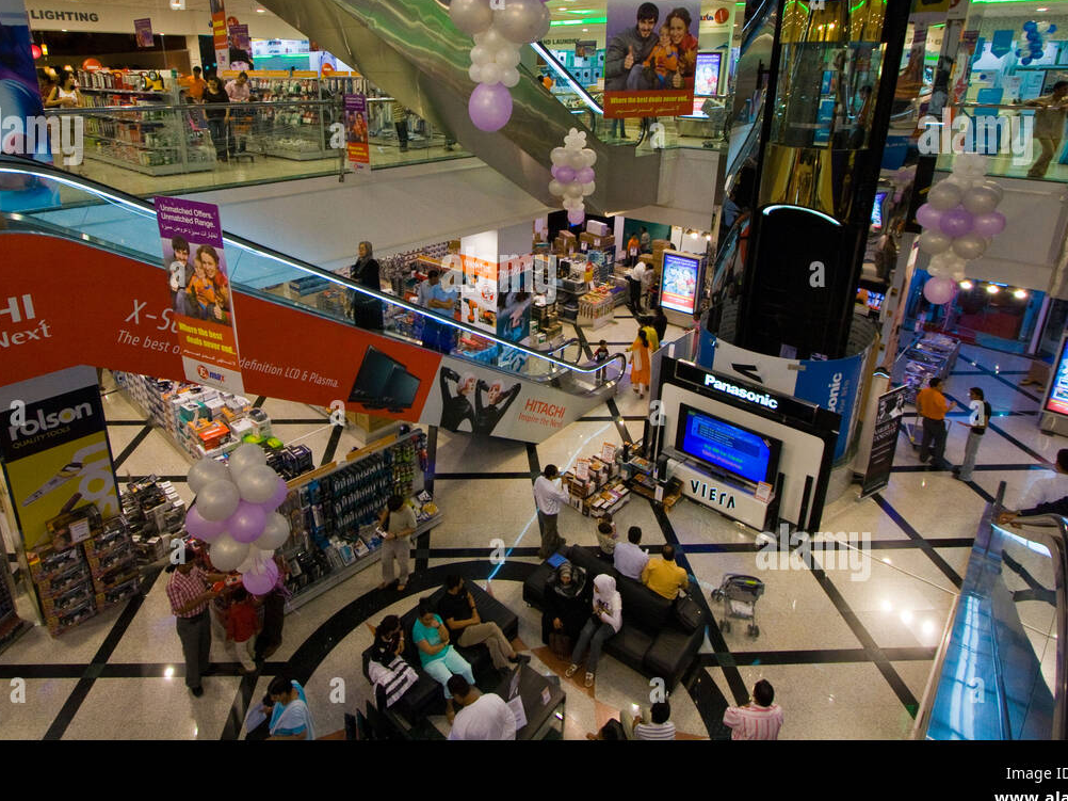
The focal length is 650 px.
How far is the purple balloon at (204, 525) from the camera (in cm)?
537.1
